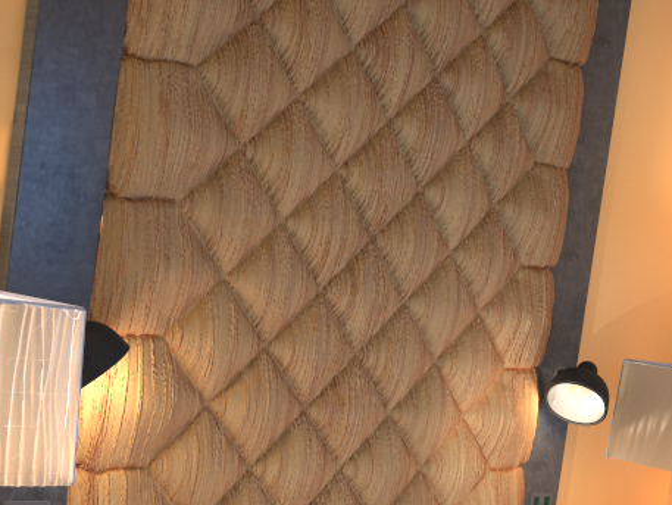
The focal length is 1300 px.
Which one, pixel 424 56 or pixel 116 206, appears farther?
pixel 424 56

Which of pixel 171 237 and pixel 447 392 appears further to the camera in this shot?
pixel 447 392

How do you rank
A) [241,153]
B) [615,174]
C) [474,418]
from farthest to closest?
[615,174] > [474,418] > [241,153]

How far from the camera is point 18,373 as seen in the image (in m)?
2.10

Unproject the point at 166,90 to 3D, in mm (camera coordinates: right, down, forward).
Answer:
(-353, -336, 2835)

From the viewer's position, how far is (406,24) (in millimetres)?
3296

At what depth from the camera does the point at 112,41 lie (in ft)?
9.15

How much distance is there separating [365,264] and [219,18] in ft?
2.34

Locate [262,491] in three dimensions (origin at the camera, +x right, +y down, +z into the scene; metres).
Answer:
(-0.18, 0.57, 3.11)

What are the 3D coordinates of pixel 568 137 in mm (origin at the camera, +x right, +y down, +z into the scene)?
(663, -326, 3735)

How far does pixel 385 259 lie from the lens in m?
3.34

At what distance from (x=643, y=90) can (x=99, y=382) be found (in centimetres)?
213

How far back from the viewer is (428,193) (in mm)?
3414

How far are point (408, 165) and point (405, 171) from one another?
0.04m

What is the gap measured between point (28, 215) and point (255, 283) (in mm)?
567

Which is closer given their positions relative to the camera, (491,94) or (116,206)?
(116,206)

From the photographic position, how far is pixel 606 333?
410 cm

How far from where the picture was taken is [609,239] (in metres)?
4.07

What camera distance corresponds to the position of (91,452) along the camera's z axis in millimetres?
2793

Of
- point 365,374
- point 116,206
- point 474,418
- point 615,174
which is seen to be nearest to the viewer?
point 116,206

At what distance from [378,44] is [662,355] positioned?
1.70 meters

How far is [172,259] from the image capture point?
2856 millimetres

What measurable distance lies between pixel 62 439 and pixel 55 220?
0.69 metres
